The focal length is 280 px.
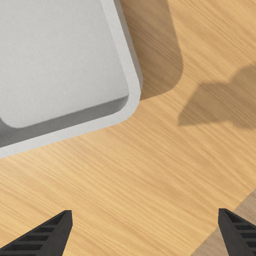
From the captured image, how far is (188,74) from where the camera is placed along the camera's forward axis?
223 mm

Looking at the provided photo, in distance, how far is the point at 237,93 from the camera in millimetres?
224

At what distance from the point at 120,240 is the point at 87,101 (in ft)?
0.46

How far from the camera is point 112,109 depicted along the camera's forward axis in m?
0.20

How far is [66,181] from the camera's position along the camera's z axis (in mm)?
260

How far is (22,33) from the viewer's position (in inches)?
8.75

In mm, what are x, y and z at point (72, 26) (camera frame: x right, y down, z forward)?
(-42, -77, 217)

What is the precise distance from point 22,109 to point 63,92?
0.04 metres

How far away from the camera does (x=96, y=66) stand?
22.5cm

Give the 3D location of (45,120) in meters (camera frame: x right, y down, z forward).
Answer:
(-0.068, -0.006, 0.241)

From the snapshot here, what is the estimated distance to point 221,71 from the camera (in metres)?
0.22

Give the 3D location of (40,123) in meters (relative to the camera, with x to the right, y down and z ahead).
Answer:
(-0.072, -0.004, 0.240)

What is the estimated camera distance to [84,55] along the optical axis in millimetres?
223

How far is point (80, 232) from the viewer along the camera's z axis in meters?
0.28
